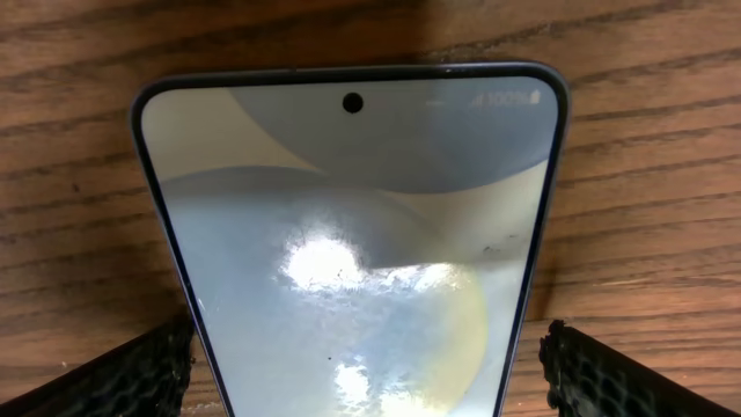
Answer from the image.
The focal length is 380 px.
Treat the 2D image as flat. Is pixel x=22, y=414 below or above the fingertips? Below.
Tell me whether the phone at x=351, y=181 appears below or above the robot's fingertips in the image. Above.
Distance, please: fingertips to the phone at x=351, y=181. Roughly 0.045 m.
